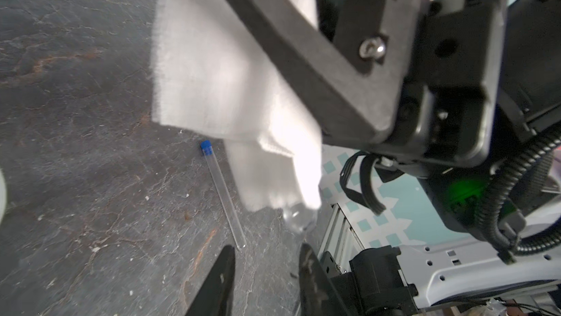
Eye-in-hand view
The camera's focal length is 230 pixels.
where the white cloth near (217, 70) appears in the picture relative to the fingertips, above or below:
above
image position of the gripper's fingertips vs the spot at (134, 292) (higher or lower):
higher
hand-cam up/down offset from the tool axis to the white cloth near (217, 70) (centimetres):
up by 7
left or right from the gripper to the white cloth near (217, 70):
left
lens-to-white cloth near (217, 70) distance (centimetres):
7
